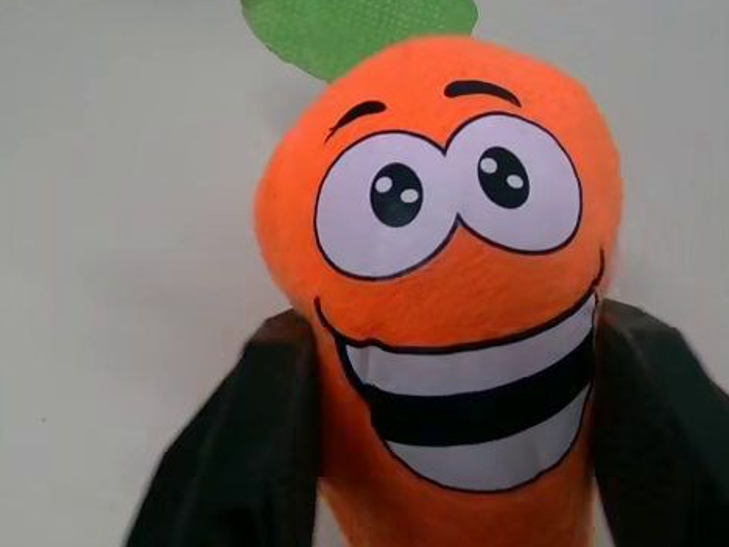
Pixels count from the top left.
Q: What's the depth of point (458,92) in this frame? Roughly is fine.
A: 3 inches from the camera.
Q: Is point (468,296) less than 7 inches from the camera?
A: yes
Q: So how far away from us is point (430,379) in this picture? Roughly is fine.
A: I'd estimate 3 inches.
Q: Depth reading at point (480,309)? Roughly is fine.
A: Estimated at 3 inches.
